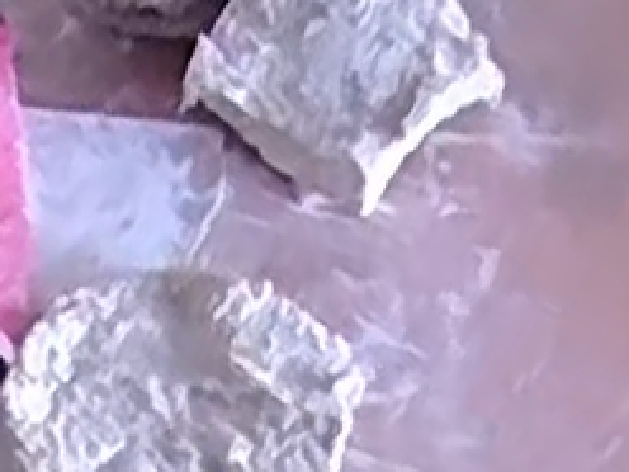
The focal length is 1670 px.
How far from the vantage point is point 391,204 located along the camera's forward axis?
669mm

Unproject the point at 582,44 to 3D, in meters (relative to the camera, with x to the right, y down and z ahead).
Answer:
(0.111, -0.080, 0.738)

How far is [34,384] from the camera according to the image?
570 mm

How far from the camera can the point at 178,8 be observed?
0.68m

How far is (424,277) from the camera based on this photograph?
648 mm

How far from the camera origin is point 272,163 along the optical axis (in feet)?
2.17

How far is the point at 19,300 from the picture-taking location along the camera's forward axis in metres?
0.59

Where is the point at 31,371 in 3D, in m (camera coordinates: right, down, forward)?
(-0.098, 0.047, 0.573)

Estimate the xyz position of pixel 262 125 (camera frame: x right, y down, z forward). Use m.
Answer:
(-0.020, -0.042, 0.648)

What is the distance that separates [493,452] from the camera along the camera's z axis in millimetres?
598

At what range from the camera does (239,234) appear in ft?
2.11

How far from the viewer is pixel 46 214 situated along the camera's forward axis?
2.093ft

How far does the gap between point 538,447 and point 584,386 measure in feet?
0.11
